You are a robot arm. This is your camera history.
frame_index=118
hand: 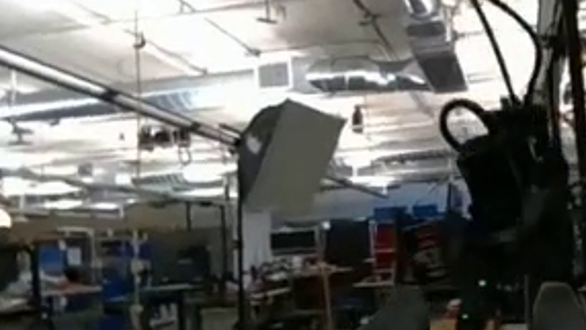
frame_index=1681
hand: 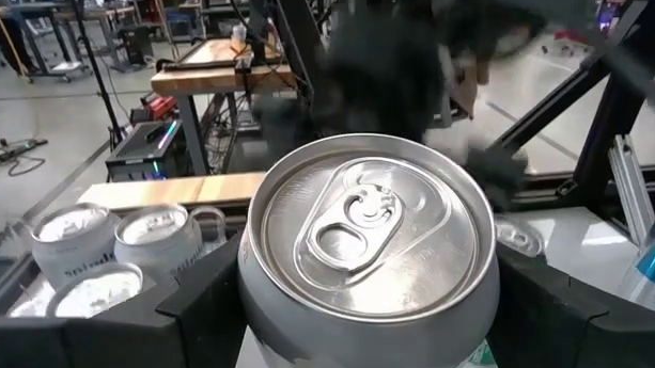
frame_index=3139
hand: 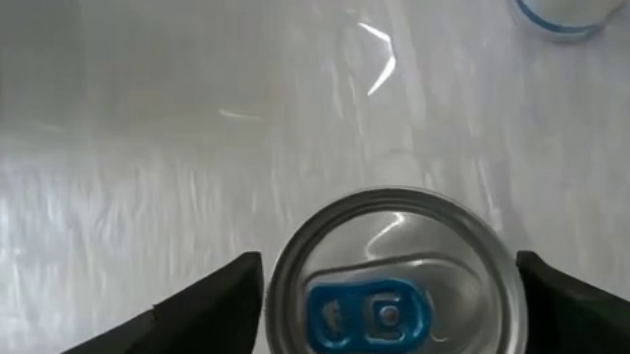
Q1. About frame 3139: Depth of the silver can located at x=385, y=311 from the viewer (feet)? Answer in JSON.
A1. {"result_ft": 0.3}

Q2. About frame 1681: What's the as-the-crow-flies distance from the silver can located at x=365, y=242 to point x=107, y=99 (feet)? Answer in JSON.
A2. {"result_ft": 8.0}

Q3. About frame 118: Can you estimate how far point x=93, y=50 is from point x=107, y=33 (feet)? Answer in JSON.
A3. {"result_ft": 0.9}

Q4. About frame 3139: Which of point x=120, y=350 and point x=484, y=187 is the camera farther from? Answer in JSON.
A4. {"result": "point x=484, y=187"}

